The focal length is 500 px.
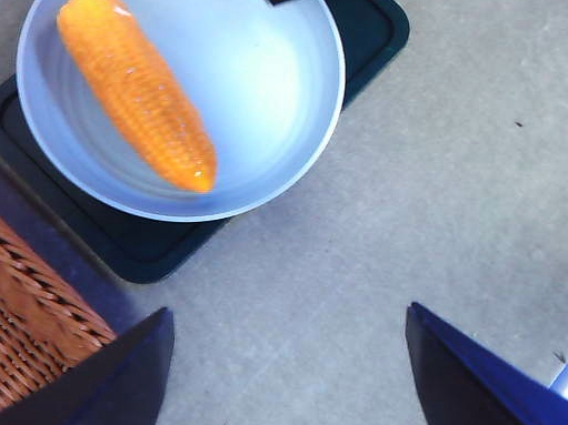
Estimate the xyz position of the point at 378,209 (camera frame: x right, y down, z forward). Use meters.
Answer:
(0.066, -0.002, 0.349)

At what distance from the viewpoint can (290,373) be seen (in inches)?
12.78

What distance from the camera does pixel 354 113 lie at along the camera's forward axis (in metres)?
0.361

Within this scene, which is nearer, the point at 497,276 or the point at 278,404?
the point at 278,404

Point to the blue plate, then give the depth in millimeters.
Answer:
(262,77), 356 millimeters

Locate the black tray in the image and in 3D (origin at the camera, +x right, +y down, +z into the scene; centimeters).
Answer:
[372, 31], at (6.6, -13.5, 37.0)

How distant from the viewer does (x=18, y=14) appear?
352mm

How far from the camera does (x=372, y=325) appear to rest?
33.4cm

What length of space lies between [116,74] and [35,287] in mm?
127

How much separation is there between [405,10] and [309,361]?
0.265 m

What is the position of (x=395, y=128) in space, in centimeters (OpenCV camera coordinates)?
(8.0, -6.1, 36.1)

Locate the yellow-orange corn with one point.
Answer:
(137,90)

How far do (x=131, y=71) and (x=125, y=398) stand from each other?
0.785ft

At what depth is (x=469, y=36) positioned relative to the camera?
37.8 cm

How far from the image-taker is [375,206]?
34.9 cm

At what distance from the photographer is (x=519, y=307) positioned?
347mm

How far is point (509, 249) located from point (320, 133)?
15.6 cm

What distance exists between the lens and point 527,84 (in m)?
0.375

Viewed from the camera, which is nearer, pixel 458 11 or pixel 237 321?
pixel 237 321
